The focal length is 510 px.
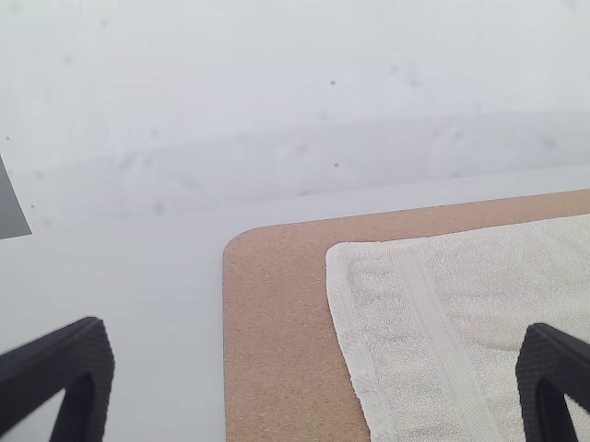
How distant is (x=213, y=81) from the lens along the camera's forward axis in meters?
0.717

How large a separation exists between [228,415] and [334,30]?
22.23 inches

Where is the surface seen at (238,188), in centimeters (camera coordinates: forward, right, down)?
(83.3, -13.1, -6.9)

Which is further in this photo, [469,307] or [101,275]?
[101,275]

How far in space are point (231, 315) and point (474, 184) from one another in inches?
11.71

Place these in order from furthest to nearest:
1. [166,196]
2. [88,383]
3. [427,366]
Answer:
1. [166,196]
2. [427,366]
3. [88,383]

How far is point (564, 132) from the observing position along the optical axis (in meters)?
0.855

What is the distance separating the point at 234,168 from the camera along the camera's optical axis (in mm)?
809

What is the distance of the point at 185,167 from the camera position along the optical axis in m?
0.795

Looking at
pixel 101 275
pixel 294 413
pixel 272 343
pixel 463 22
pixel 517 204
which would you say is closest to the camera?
pixel 294 413

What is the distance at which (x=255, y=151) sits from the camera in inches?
31.41

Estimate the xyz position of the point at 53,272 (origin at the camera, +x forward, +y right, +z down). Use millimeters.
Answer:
(456, -272, 43)

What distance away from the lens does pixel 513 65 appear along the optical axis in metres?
0.763

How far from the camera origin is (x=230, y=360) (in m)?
0.372

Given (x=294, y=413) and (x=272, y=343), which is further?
(x=272, y=343)

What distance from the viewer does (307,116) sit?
2.546ft

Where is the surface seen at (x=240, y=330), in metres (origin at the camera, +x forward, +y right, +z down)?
(0.395, -0.062, 0.079)

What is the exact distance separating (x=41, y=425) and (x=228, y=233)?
10.47 inches

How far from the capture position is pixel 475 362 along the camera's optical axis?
358 millimetres

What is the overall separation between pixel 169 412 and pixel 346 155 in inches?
22.56

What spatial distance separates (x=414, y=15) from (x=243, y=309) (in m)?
0.525

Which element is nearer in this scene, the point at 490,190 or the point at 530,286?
the point at 530,286

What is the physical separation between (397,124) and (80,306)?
22.60 inches
